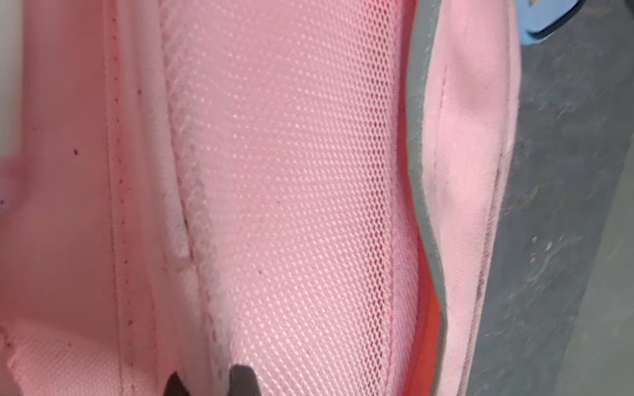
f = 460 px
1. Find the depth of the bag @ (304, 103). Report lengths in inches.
4.4 inches
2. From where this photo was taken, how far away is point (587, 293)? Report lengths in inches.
31.4 inches
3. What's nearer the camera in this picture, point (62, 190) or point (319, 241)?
point (62, 190)
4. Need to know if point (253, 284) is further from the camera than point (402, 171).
no
